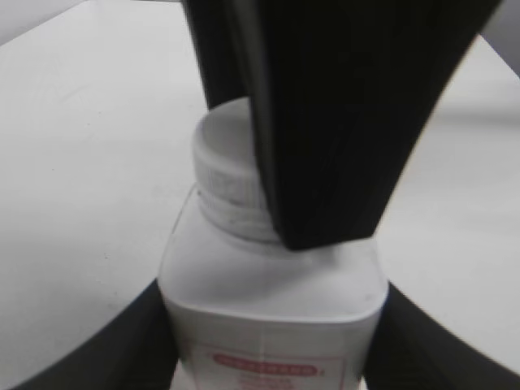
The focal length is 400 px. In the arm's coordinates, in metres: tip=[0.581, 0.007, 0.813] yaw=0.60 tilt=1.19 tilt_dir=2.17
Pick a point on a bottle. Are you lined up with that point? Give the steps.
Bottle: at (273, 308)
Spot straight below the gripper: (269, 299)
Gap right in the image ≈ 0.001 m
Gap up in the image ≈ -0.018 m
Image right, in the arm's axes = (cos(yaw), sin(yaw)) = (cos(0.60), sin(0.60)) = (0.825, 0.565)
Image up, in the arm's axes = (-sin(yaw), cos(yaw)) = (-0.565, 0.825)
Move = gap right * image right + gap up * image up = 0.001 * (0.825, 0.565) + (-0.018) * (-0.565, 0.825) = (0.011, -0.014) m
Goal = tip + move = (0.581, 0.007) + (0.011, -0.014) = (0.592, -0.007) m
Length of the move = sqrt(0.011^2 + (-0.014)^2) = 0.018 m
Lined up (within 0.02 m)? 0.018 < 0.02, so yes
